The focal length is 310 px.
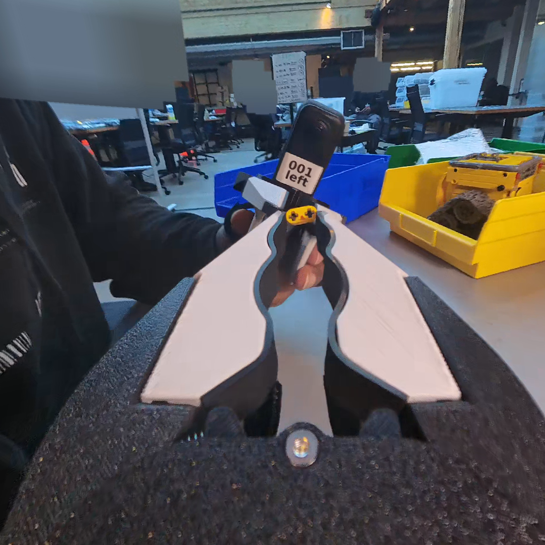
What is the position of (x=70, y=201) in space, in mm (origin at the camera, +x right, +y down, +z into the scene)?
(-204, -77, 340)

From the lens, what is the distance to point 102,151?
364.4 centimetres

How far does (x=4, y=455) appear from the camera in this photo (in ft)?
0.594

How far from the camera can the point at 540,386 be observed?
0.223 metres

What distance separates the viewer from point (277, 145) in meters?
3.553

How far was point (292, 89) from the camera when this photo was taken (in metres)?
2.100

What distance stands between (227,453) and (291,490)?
0.012 meters

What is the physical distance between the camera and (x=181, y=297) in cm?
9.2

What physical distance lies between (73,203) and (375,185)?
48.6 cm

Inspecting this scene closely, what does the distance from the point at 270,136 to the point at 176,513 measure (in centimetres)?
390.2

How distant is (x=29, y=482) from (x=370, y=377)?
2.43 inches

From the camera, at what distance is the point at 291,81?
2.085 meters

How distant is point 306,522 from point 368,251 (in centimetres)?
7.6

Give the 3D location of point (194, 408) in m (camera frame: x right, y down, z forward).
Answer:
(-0.015, 0.026, 0.066)

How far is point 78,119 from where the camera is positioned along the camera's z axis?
2.671m

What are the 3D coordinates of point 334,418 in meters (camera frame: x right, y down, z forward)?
(0.046, 0.101, 0.226)

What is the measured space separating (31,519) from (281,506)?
1.48 inches

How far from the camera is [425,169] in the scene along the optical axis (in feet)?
1.586
